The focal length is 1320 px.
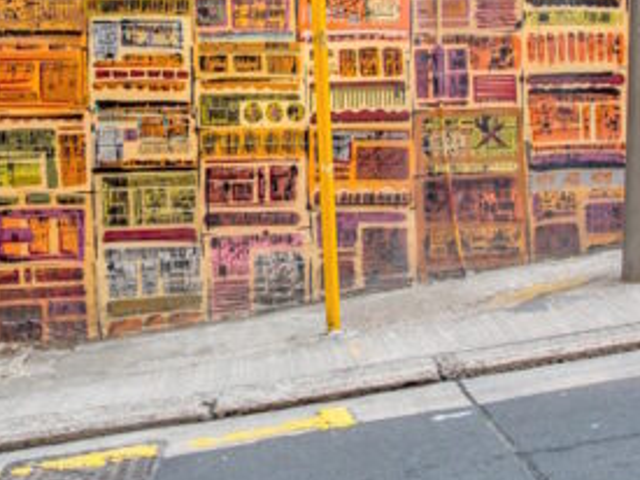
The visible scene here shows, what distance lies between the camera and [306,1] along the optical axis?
28.1 ft

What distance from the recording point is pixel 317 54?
7.67m

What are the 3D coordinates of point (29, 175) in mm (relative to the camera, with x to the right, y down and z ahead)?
(-1920, -420, 8522)

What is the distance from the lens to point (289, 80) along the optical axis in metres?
8.63

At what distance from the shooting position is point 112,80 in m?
8.50

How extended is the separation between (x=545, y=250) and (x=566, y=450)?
3.50 m

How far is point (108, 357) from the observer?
819 cm

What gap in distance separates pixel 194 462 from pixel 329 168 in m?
2.13

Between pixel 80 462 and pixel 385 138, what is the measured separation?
339 cm

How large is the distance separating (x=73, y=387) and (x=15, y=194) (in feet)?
5.29

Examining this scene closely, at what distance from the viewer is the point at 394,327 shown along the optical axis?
786cm

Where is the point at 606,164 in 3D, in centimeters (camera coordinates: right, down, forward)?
(189, -52, 898)

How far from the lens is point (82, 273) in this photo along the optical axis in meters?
8.61

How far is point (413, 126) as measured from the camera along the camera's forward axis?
877 centimetres

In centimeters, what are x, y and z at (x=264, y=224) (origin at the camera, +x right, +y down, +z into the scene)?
(-38, -11, 869)

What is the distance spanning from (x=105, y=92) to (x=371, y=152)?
1799 millimetres

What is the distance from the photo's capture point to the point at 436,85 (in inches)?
346
